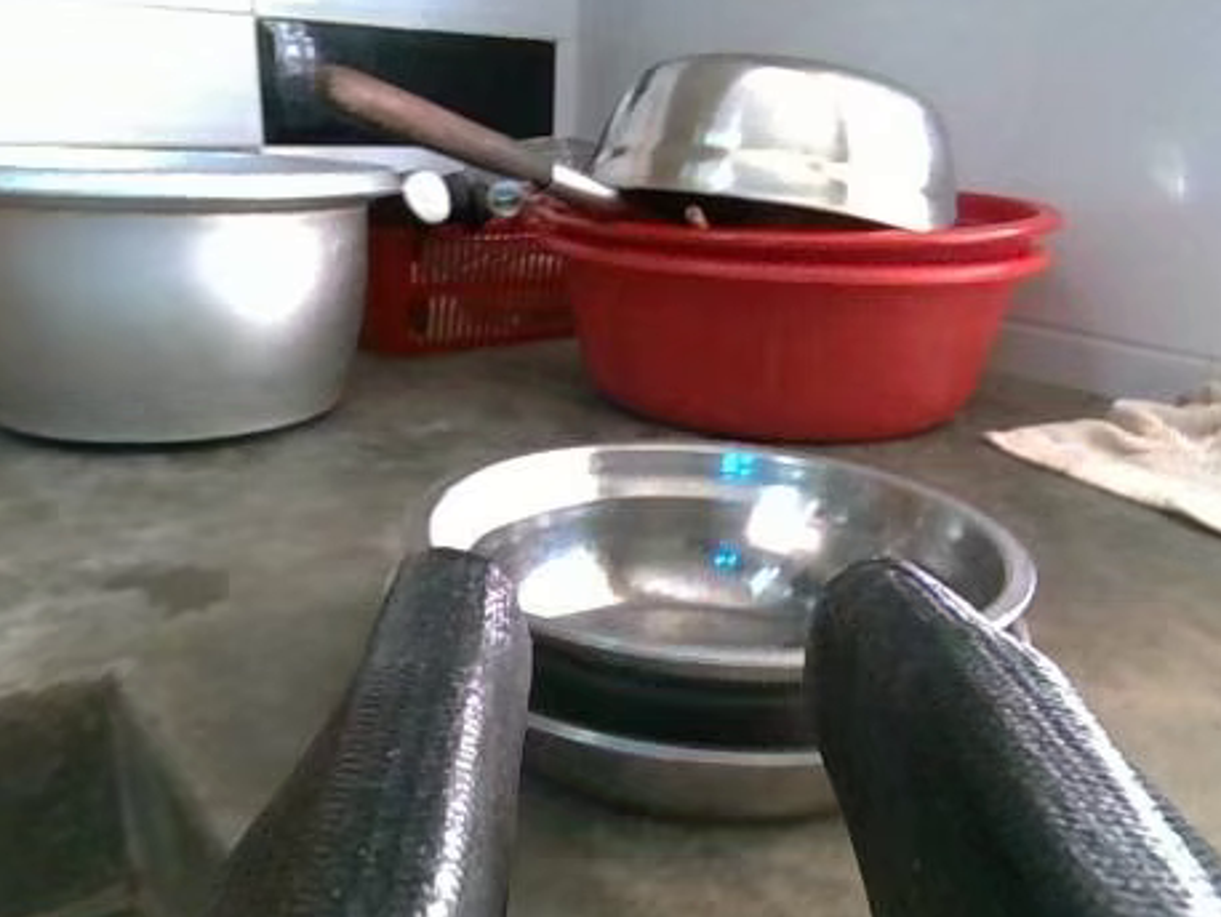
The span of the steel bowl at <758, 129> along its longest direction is seventeen centimetres.
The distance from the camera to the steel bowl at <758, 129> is fifty-three centimetres.
